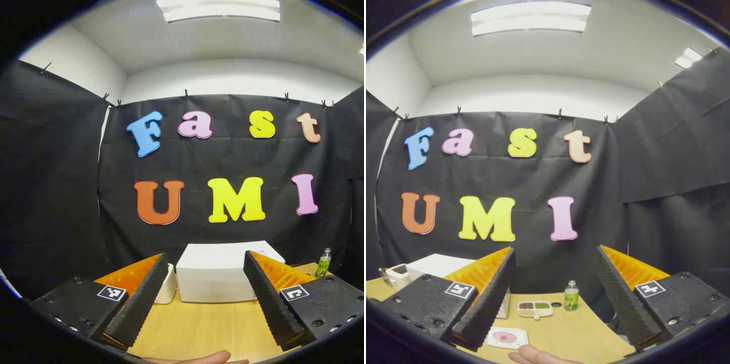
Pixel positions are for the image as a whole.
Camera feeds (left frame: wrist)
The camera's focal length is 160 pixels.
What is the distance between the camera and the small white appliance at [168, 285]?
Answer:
50.7 cm.
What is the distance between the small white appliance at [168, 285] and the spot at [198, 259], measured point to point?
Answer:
17.7 cm.
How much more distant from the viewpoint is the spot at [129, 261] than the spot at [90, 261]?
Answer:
15.2 cm.
